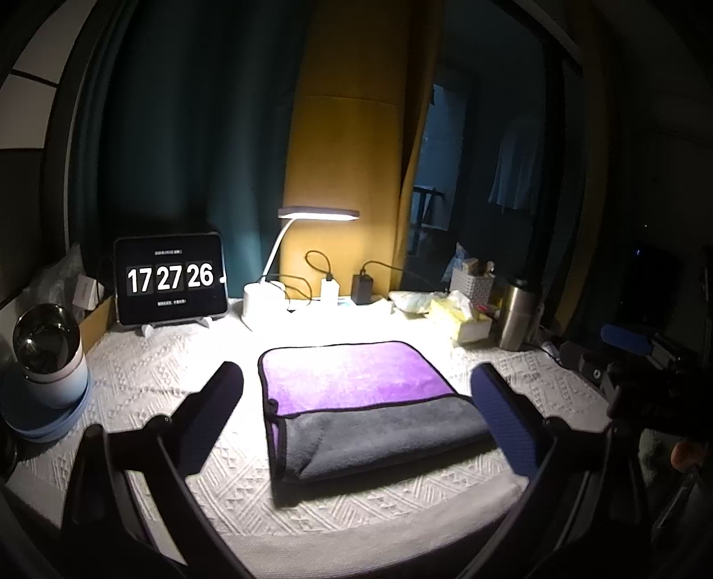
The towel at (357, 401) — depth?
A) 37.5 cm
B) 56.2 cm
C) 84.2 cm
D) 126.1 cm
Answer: A)
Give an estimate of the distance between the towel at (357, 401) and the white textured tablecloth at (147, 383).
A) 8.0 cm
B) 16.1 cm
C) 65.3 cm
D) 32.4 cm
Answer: D)
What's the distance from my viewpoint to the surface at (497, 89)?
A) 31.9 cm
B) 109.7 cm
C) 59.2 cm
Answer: B)
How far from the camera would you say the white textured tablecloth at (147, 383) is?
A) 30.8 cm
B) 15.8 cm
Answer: A)
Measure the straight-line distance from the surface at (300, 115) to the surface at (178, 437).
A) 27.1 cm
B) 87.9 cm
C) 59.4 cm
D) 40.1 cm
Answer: C)
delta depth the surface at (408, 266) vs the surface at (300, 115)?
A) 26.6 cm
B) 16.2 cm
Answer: A)
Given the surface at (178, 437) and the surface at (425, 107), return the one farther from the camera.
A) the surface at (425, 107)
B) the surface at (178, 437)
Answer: A)
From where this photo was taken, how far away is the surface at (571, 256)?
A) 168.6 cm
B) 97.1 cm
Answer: B)
